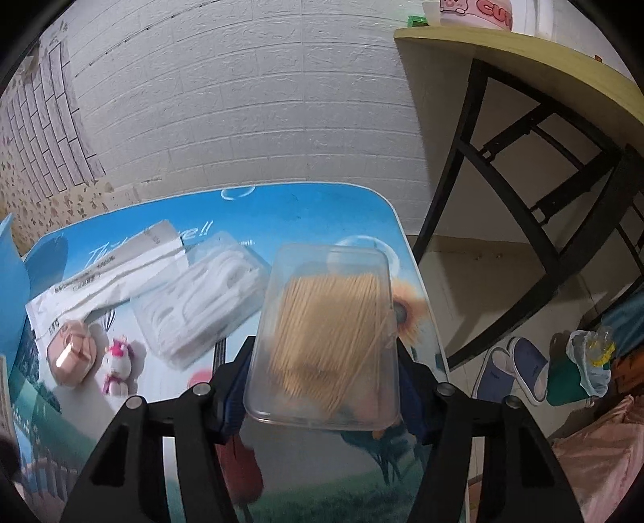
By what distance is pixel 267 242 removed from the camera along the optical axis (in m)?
0.176

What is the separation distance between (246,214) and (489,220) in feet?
3.040

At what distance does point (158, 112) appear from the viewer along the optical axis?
435 millimetres

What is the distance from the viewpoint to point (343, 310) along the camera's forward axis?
0.384ft

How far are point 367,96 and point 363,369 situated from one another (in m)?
0.602

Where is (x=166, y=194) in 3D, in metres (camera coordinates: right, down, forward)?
(-0.515, -0.269, 0.659)

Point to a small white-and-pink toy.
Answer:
(118, 362)

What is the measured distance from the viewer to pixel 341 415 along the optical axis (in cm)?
8.8

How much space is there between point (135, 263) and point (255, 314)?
0.101 meters

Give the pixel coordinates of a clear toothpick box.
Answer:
(329,330)

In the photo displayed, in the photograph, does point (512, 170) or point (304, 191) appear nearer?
point (304, 191)

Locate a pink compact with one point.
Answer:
(72, 358)

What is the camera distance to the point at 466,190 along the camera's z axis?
67.7 centimetres

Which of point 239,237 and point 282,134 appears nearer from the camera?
point 239,237

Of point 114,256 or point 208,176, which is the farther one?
point 208,176

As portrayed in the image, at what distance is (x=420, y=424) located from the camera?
67mm

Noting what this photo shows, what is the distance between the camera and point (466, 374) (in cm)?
62.9

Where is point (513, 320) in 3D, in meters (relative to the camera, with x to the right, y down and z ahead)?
(0.316, 0.075, 0.314)

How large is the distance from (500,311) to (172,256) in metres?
1.011

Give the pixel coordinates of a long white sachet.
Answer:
(105, 277)

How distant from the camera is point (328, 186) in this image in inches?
8.77
